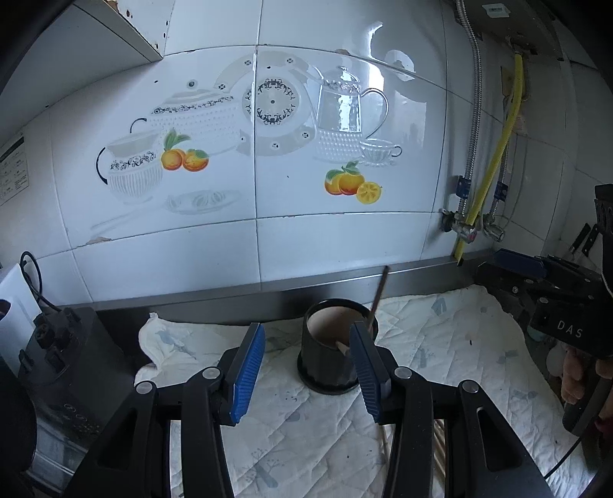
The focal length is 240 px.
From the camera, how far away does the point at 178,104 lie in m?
0.207

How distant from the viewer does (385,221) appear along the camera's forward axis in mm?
386

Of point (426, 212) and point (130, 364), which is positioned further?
point (426, 212)

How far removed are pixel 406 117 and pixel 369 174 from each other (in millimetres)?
120

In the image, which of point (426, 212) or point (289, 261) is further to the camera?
point (426, 212)

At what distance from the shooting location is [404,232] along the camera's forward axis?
0.412 m

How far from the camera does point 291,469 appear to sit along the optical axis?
0.706 ft

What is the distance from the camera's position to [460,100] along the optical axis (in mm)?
293

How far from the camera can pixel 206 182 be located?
0.274 m

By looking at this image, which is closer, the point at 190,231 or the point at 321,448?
the point at 321,448

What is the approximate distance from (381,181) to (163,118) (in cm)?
33.0

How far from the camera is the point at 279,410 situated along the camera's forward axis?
0.959 feet

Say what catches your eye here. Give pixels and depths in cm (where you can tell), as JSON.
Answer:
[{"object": "black cylindrical holder", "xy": [333, 345]}, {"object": "white quilted cloth", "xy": [307, 441], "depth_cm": 25.3}, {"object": "black appliance", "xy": [77, 364]}]

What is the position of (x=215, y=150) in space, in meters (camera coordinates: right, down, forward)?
(-0.116, -0.147, 0.256)

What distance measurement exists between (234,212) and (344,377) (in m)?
0.278

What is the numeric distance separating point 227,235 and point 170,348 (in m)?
0.216

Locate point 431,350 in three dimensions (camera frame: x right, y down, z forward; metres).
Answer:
(0.240, 0.161, 0.387)

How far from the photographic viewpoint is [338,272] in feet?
1.345
